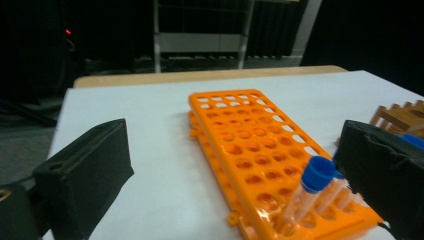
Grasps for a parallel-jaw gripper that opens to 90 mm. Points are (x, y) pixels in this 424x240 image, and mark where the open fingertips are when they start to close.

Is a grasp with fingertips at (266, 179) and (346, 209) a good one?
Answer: Yes

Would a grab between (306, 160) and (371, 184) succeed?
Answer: No

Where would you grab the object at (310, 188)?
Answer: [[278, 179], [335, 207]]

